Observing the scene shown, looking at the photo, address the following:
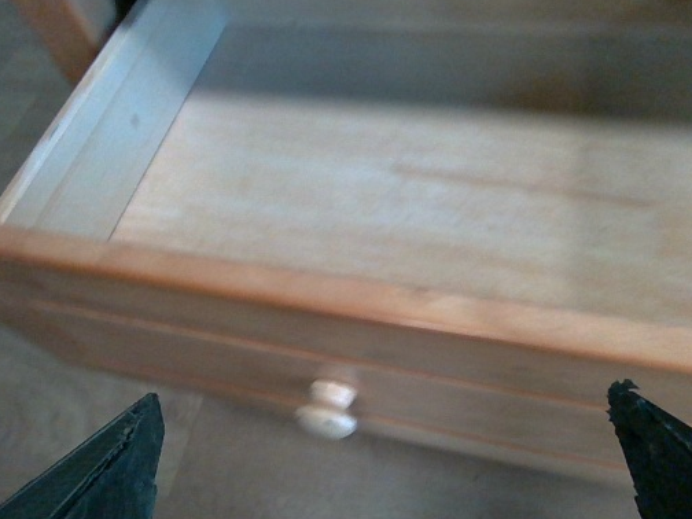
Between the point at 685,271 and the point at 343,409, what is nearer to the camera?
the point at 343,409

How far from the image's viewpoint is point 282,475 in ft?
1.778

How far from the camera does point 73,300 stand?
0.762ft

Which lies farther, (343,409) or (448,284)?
(448,284)

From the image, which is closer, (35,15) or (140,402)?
(140,402)

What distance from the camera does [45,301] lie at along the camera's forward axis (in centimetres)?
24.4

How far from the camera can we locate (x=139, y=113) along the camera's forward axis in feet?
1.135

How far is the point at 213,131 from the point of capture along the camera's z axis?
377 millimetres

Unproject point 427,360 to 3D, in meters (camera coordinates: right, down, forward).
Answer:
(0.028, 0.035, 0.189)

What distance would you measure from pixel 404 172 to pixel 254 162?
0.318 feet

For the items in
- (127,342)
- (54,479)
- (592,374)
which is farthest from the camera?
(127,342)

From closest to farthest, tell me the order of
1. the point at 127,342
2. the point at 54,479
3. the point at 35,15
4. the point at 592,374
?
the point at 54,479
the point at 592,374
the point at 127,342
the point at 35,15

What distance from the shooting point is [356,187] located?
0.335m

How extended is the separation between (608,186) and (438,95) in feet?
0.406

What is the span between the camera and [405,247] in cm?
30.8

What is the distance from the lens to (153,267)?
196 millimetres

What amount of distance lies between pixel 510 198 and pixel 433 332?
0.174 m

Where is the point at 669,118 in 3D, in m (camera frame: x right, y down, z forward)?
(0.195, -0.085, 0.336)

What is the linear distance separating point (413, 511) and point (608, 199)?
1.143 feet

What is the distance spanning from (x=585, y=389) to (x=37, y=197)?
0.259 metres

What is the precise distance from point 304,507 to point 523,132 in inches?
15.69

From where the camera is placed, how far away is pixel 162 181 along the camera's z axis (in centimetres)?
35.6

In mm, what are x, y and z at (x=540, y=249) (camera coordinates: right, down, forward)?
(105, -5, 298)
